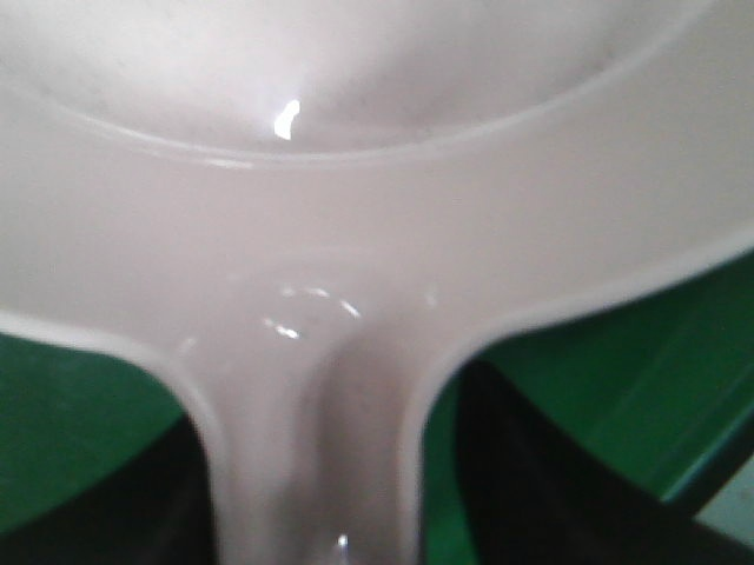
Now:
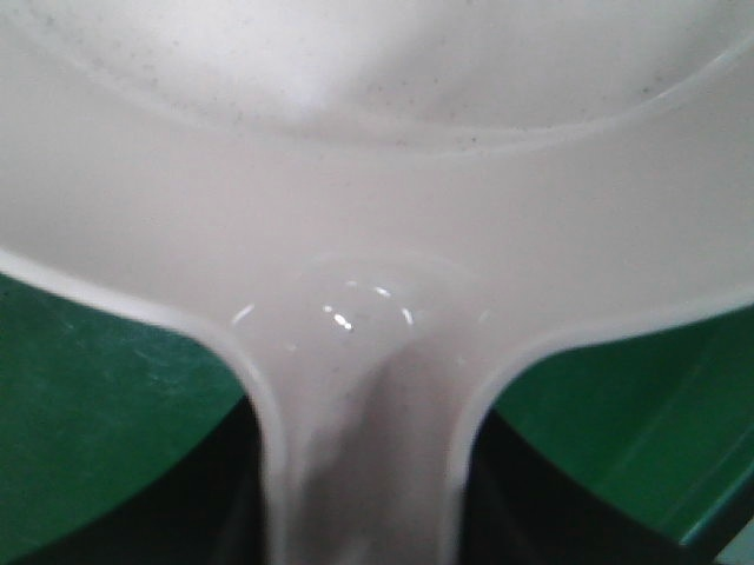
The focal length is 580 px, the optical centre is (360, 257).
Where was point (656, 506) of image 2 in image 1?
[664, 439]
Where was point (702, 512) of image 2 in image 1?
[712, 444]
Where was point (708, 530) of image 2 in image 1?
[718, 462]
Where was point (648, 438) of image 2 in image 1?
[657, 364]
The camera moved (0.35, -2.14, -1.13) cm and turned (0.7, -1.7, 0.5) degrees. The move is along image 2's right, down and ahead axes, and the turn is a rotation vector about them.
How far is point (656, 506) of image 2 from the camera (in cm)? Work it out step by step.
Same point in image 1: (664, 439)
Lens distortion: small
Corrected for the turn = (664, 439) rotated by (-0.7, 1.7, -0.5) degrees = (689, 447)
Shift in y = 447 - 506 = -59 px
Pixels from centre = 447 - 257 = 190 px
Depth = (focal length * move down - pixels from centre * move ahead) / shift = (580 * (-2.14) - 190 * (-1.13)) / (-59) = (-1241.2 - (-214.7)) / (-59) = -1026.5 / (-59) = 17.4 cm
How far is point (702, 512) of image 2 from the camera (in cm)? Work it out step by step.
Same point in image 1: (712, 444)
Lens distortion: small
Corrected for the turn = (712, 444) rotated by (-0.7, 1.7, -0.5) degrees = (739, 452)
Shift in y = 452 - 512 = -60 px
Pixels from centre = 452 - 257 = 195 px
Depth = (focal length * move down - pixels from centre * move ahead) / shift = (580 * (-2.14) - 195 * (-1.13)) / (-60) = (-1241.2 - (-220.35)) / (-60) = -1020.85 / (-60) = 17.0 cm
